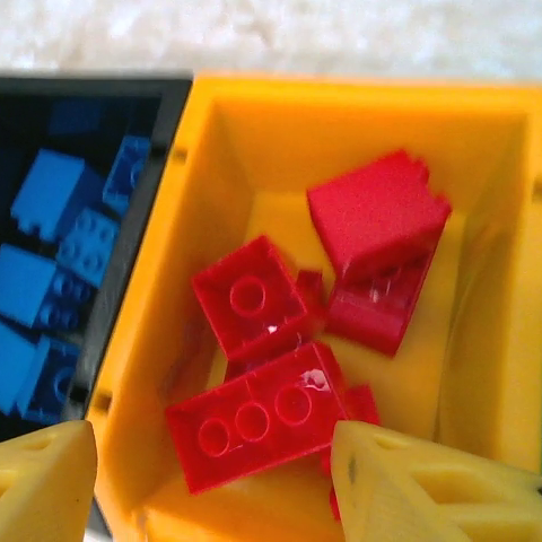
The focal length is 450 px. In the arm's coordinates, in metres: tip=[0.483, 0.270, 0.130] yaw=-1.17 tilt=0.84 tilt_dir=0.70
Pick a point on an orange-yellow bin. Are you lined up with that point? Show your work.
Orange-yellow bin: at (358, 93)
Going straight down, the gripper lands at: (267, 440)
Gap right in the picture ≈ 0.040 m
Gap up in the picture ≈ 0.108 m
Picture right, in the arm's axes = (cos(yaw), sin(yaw)) = (cos(-1.17), sin(-1.17)) = (0.390, -0.921)
Picture up, in the arm's axes = (-sin(yaw), cos(yaw)) = (0.921, 0.390)
Move = gap right * picture right + gap up * picture up = 0.040 * (0.390, -0.921) + 0.108 * (0.921, 0.390) = (0.115, 0.005) m
Target = tip + move = (0.483, 0.270) + (0.115, 0.005) = (0.598, 0.275) m
Length of the move = sqrt(0.115^2 + 0.005^2) = 0.115 m
Lined up (within 0.02 m)? 0.115 >= 0.02, so no
